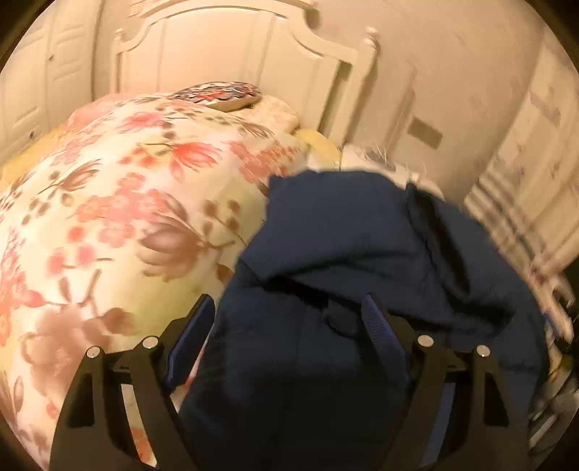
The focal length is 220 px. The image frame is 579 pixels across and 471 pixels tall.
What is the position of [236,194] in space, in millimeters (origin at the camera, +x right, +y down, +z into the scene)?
(-45, -38, 184)

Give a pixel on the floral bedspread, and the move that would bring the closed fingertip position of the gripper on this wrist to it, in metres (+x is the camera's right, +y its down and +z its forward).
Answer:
(126,217), offset (-0.107, -0.049, -0.011)

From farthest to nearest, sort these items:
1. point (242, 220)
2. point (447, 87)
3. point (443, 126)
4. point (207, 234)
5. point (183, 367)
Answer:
point (443, 126), point (447, 87), point (242, 220), point (207, 234), point (183, 367)

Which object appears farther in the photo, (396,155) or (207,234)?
(396,155)

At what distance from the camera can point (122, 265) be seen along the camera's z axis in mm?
103

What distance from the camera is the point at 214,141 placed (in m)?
0.205

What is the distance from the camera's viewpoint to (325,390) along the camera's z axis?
0.096m

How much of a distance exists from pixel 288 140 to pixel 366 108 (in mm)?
754

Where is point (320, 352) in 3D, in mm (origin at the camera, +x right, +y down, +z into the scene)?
(18, 64, 114)

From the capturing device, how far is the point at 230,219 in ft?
0.555

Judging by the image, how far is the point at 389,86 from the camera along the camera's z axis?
0.707 metres

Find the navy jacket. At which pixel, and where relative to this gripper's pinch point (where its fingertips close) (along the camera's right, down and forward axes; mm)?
(362, 253), offset (46, -26, 4)

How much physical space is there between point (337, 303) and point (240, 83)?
2.778 ft

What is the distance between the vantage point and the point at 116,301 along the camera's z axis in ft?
0.299

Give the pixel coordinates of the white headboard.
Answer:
[224, 47]

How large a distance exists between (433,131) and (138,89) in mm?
1601

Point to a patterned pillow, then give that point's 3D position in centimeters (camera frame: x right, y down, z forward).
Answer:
(220, 94), at (-21.7, -46.1, 58.5)

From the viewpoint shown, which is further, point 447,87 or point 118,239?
point 447,87

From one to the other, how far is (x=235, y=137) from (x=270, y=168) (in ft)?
0.176

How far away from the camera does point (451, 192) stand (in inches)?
36.56

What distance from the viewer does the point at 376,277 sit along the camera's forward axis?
0.436ft
